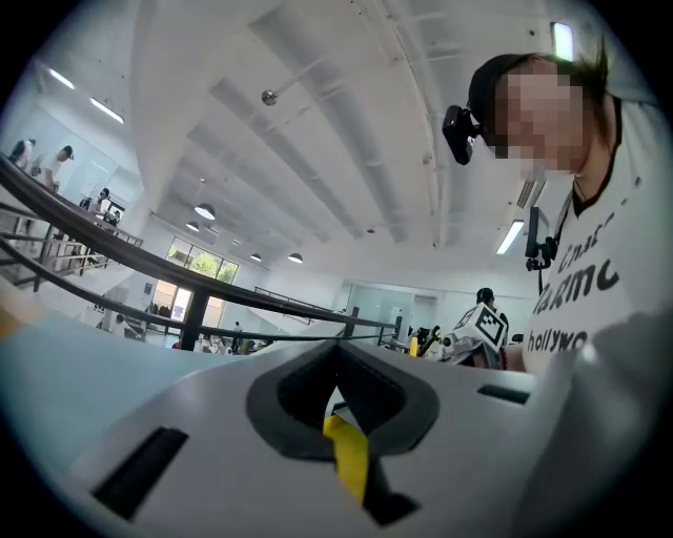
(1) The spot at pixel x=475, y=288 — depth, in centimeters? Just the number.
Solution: 330.5
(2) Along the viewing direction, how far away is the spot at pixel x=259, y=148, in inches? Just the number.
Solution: 107.7
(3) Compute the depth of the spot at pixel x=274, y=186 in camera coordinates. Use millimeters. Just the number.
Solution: 3731
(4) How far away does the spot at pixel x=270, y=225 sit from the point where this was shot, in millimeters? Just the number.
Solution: 5219
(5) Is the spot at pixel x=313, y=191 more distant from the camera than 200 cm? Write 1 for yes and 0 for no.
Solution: 1
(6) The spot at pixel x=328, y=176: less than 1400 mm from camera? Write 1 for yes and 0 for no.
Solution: 0
